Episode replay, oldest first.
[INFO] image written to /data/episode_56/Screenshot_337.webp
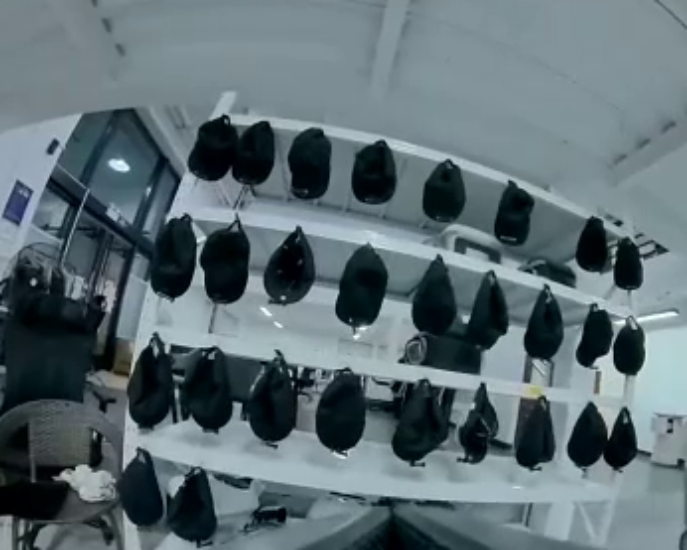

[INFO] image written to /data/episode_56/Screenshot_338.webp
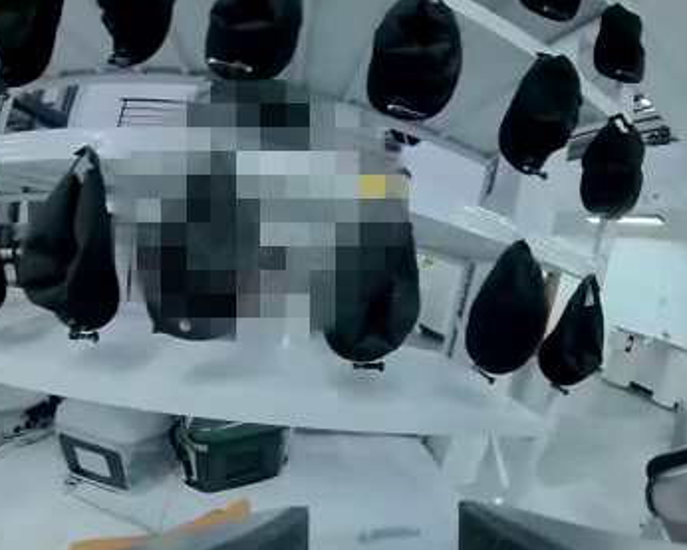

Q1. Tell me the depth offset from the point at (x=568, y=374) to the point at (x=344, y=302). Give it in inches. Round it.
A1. roughly -5 in

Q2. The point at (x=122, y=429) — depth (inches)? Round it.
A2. roughly 25 in

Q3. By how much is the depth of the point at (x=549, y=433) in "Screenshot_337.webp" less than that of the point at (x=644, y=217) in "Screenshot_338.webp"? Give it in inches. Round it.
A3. 88 in

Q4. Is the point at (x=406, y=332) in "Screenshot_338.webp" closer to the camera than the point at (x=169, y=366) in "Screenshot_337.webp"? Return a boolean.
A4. true

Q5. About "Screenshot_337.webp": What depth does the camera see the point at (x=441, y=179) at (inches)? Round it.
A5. roughly 42 in

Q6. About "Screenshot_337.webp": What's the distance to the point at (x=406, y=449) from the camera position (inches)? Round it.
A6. roughly 30 in

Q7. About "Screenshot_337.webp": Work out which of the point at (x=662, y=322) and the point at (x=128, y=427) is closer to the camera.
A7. the point at (x=128, y=427)

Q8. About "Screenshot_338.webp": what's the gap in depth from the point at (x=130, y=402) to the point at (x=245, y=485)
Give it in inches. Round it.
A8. roughly 12 in

